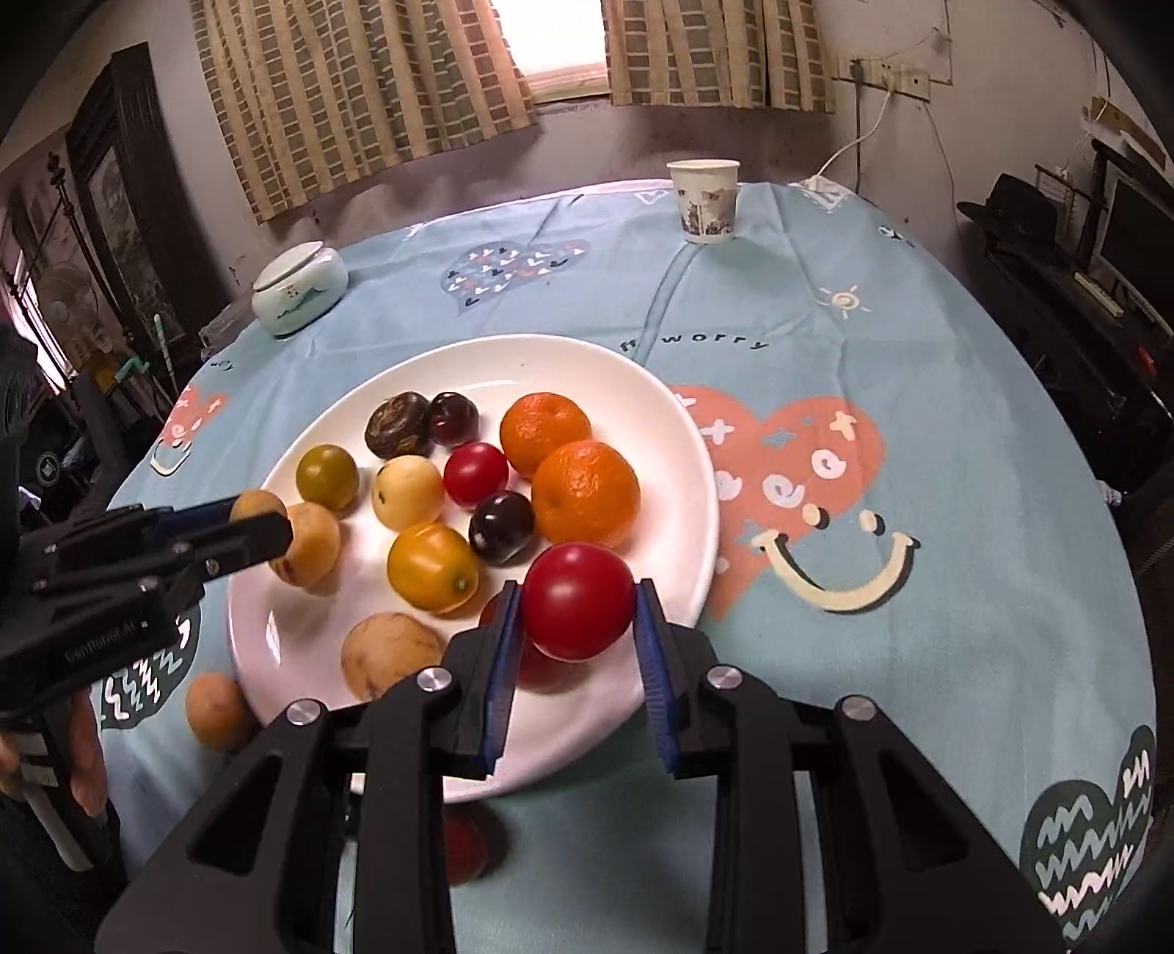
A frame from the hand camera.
Report the depth value at the red round fruit. Measure in cm. Roughly is fine. Don't use digits.

eleven centimetres

For a two-finger grasp, how wide is the red round fruit in cm? Roughly is fine. Don't use digits.

three centimetres

